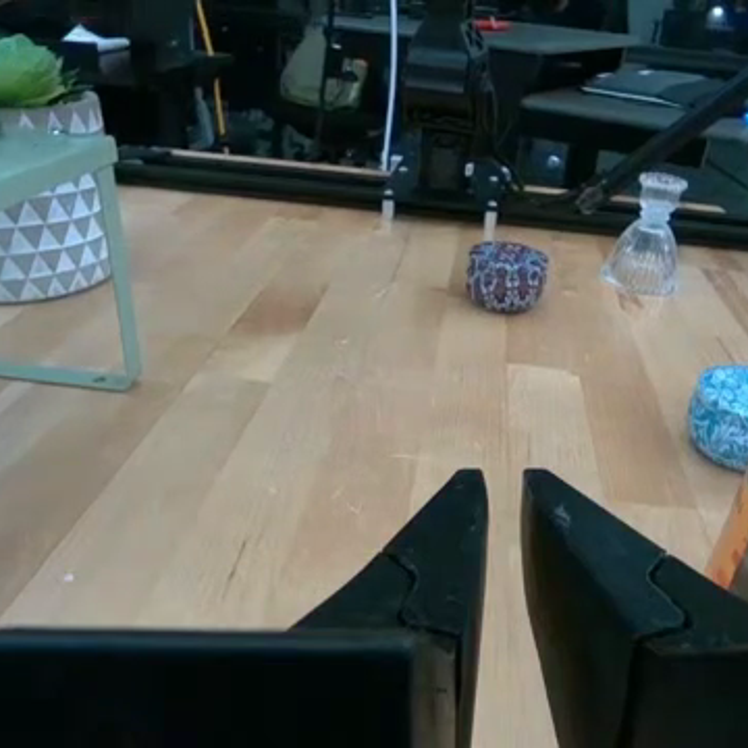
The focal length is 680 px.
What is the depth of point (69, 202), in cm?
46.2
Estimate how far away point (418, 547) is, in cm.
7.6
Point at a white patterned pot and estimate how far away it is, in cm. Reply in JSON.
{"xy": [25, 256], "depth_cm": 45.5}
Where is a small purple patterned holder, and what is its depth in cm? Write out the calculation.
Position in the image: (510, 266)
Endpoints: (468, 277), (545, 277)
Size in the image = 545 - 468 = 77 px
True size: about 5.9 cm
Distance from the camera = focal length * true size / size in the image = 680 * 5.9 / 77 = 52.1 cm
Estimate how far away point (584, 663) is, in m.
0.073
